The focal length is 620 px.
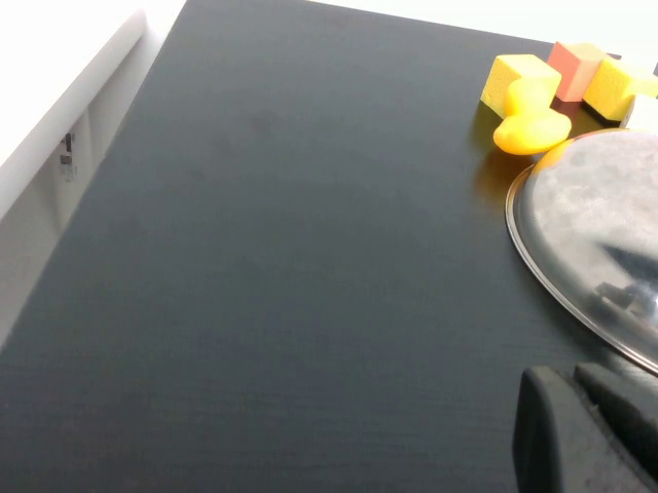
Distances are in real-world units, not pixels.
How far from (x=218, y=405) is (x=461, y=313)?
13.0 centimetres

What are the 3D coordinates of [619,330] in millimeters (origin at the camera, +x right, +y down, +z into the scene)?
(148, 38, 314)

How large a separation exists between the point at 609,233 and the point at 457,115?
0.17m

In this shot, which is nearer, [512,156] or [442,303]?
[442,303]

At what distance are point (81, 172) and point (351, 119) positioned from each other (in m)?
0.31

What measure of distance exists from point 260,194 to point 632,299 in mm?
208

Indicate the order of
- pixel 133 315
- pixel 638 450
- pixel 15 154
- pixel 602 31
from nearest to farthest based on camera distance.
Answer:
pixel 638 450 < pixel 133 315 < pixel 15 154 < pixel 602 31

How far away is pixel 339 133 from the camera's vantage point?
431mm

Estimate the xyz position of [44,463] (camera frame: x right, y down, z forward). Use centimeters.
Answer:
(-9.8, 7.3, 21.9)

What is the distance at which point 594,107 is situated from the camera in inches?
20.61

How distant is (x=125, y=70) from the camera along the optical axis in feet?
2.04

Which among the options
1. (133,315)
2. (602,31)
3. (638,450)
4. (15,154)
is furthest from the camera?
(602,31)

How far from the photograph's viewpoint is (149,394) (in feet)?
0.81

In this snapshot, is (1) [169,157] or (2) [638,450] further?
(1) [169,157]

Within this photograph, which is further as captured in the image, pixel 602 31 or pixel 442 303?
pixel 602 31

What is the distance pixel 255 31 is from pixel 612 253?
360 millimetres

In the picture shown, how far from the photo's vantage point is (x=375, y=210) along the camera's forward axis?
1.205 feet

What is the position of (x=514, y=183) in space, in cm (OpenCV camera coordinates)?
(12.6, -4.8, 41.4)

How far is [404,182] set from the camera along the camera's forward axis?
1.295 ft

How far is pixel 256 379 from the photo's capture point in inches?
10.22

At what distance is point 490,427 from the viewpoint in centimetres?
25.9

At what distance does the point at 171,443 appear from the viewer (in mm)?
232

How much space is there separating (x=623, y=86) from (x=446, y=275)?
279mm
